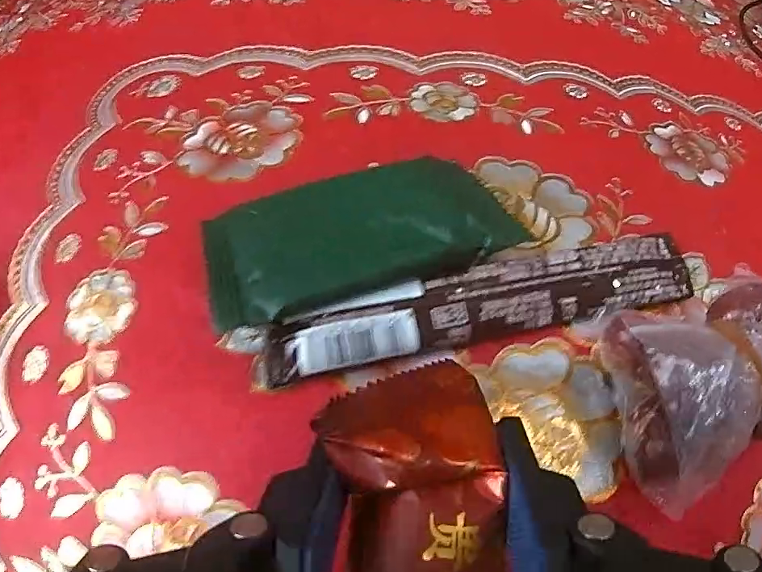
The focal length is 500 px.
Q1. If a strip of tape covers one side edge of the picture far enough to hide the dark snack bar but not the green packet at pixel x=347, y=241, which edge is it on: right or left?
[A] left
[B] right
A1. B

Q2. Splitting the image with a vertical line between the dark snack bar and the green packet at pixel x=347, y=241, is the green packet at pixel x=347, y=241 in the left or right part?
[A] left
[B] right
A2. A

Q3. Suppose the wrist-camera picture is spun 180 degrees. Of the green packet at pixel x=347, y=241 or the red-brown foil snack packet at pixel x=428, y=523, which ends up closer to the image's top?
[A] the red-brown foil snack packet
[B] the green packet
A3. A

